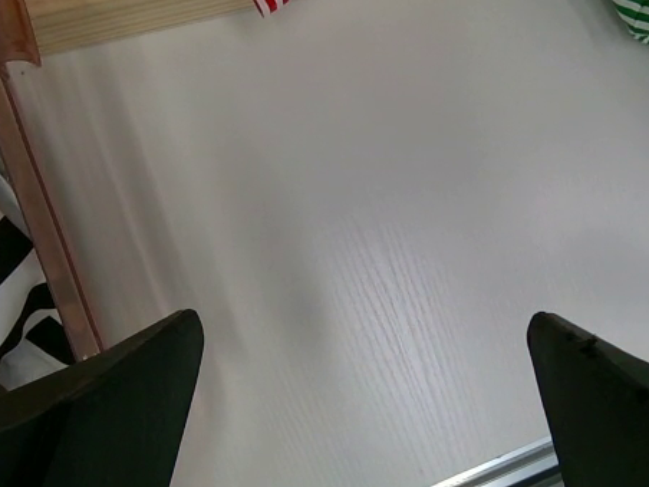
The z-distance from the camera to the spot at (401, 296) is 14.7 inches.
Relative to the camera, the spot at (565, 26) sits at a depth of 15.4 inches.
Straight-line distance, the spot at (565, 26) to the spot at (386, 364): 10.7 inches.
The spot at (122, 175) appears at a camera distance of 14.4 inches.
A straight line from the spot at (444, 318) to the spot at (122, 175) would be 9.0 inches long.
